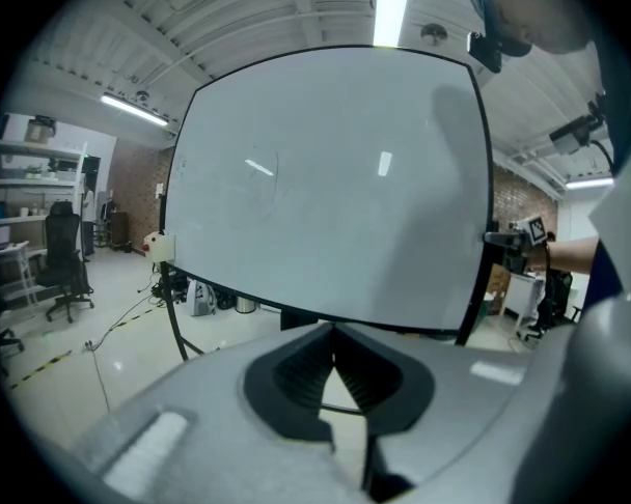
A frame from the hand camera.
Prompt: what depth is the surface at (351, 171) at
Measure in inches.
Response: 16.6

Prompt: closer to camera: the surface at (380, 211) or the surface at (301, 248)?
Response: surface at (380, 211)

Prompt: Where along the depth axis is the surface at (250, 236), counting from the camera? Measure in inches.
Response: 22.9

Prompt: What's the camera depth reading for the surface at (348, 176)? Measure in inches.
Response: 16.8

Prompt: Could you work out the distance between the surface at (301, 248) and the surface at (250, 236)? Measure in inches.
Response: 8.7

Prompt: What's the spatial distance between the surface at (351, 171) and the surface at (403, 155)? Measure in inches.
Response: 6.3

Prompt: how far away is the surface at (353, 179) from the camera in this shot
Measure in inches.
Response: 16.6

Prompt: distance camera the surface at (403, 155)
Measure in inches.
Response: 14.4

